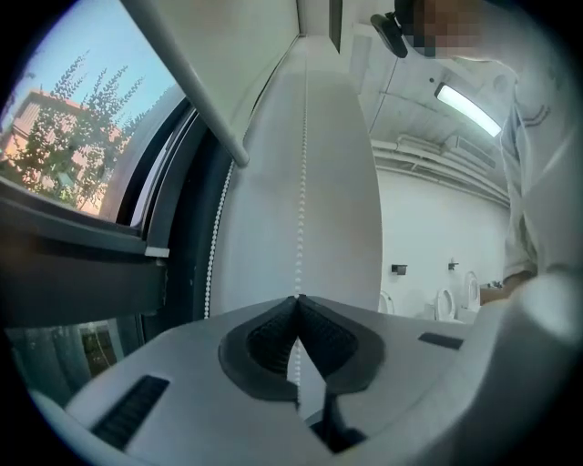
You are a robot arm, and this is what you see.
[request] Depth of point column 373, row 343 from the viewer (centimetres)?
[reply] 4.6
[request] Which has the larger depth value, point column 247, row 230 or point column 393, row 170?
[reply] point column 393, row 170
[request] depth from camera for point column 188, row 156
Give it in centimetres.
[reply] 14.7
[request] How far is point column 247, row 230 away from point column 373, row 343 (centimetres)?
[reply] 17.5
